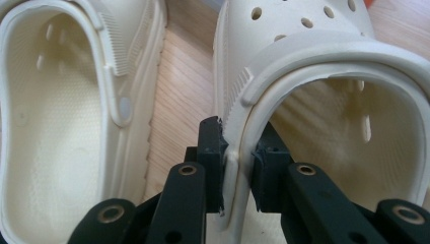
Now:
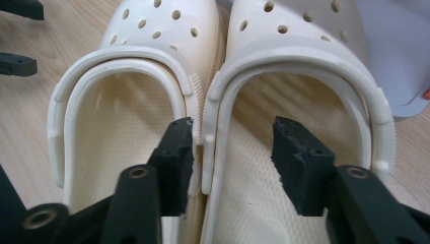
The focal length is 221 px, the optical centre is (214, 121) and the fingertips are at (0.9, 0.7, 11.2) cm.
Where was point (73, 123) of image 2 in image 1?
[3, 65]
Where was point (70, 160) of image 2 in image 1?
[5, 101]
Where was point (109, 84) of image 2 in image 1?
[52, 47]
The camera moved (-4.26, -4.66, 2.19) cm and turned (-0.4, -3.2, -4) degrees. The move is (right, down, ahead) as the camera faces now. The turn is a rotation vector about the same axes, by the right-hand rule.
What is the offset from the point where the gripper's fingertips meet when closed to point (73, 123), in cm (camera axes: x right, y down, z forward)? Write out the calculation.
In image 1: (3, 65)
Lens distortion: small
Corrected for the turn = (3, 65) rotated by (0.4, 3.2, 4) degrees = (29, 53)
Parallax in y = 53 - 123 = -70 px
Pixels from centre = 53 - 121 = -68 px
Depth = (focal length * move down - pixels from centre * move ahead) / parallax = (221 * (-4.66) - (-68) * 2.19) / (-70) = (-1029.86 - (-148.92)) / (-70) = -880.94 / (-70) = 12.6 cm
Right of the camera = (x - centre x) * depth / focal length = (73 - 214) * 12.6 / 221 = -8.0 cm
Down from the camera = (y - centre y) * depth / focal length = (123 - 121) * 12.6 / 221 = 0.1 cm
From the fingertips = (right, down, depth) - fingertips = (-8.0, 0.1, 12.6) - (0.9, 0.7, 11.2) = (-8.9, -0.6, 1.4) cm
Is that point where the fingertips would close? no
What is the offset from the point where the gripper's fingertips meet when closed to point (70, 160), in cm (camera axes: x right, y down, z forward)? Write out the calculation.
In image 1: (5, 101)
Lens distortion: small
Corrected for the turn = (5, 101) rotated by (0.4, 3.2, 4) degrees = (29, 87)
Parallax in y = 87 - 160 = -73 px
Pixels from centre = 87 - 121 = -34 px
Depth = (focal length * move down - pixels from centre * move ahead) / parallax = (221 * (-4.66) - (-34) * 2.19) / (-73) = (-1029.86 - (-74.46)) / (-73) = -955.4 / (-73) = 13.1 cm
Right of the camera = (x - centre x) * depth / focal length = (70 - 214) * 13.1 / 221 = -8.5 cm
Down from the camera = (y - centre y) * depth / focal length = (160 - 121) * 13.1 / 221 = 2.3 cm
From the fingertips = (right, down, depth) - fingertips = (-8.5, 2.3, 13.1) - (0.9, 0.7, 11.2) = (-9.4, 1.6, 1.9) cm
Is that point where the fingertips would close? no
